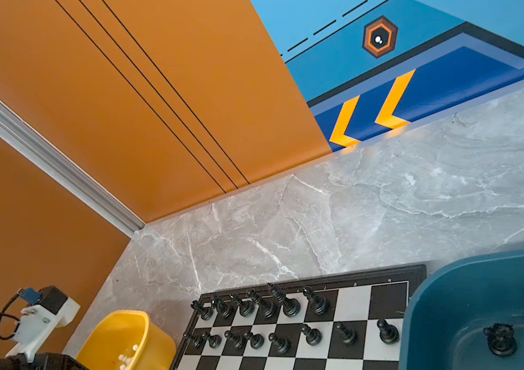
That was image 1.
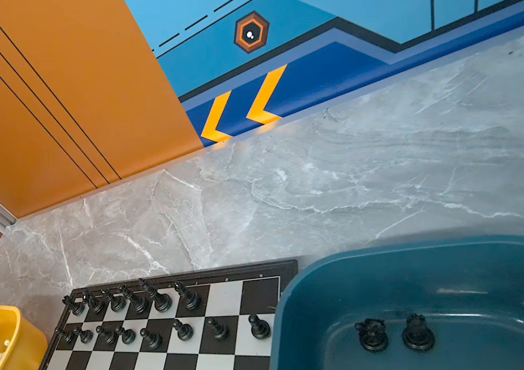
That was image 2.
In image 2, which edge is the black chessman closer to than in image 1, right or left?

left

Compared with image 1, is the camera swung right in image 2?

yes

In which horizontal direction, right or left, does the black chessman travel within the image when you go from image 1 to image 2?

left

